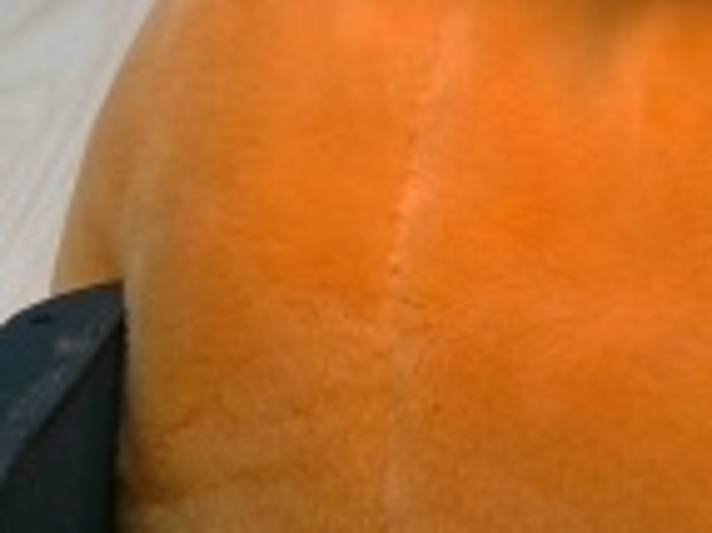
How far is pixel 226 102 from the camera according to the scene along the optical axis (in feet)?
0.274

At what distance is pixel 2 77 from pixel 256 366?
200mm

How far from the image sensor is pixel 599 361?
73 millimetres

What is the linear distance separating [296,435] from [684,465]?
0.087 ft

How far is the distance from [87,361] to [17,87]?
7.45 inches

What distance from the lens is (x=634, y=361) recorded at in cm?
7.3

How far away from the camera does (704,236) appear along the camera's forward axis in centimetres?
7.5

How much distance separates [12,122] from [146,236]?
0.564 feet

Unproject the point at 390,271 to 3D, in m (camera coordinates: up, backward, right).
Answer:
(0.000, -0.075, 0.002)

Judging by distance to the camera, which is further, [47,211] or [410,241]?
[47,211]

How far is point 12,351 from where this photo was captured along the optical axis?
0.264 ft

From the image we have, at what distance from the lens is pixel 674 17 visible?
7.9 centimetres

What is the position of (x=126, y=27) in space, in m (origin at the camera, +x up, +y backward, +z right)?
(0.058, -0.266, -0.055)

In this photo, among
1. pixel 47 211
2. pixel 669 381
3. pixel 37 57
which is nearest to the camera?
pixel 669 381

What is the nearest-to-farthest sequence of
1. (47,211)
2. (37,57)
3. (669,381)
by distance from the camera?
(669,381) → (47,211) → (37,57)

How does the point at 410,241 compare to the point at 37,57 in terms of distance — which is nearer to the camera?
the point at 410,241

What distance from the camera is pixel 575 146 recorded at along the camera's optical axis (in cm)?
7.6

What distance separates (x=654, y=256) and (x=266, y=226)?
0.028 m

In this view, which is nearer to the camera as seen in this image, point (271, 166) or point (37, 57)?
point (271, 166)

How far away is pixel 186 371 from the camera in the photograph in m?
0.080

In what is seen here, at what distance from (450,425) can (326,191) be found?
1.9cm

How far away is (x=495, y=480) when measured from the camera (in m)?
0.072

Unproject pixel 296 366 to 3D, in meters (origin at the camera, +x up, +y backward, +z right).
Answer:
(-0.007, -0.076, -0.004)
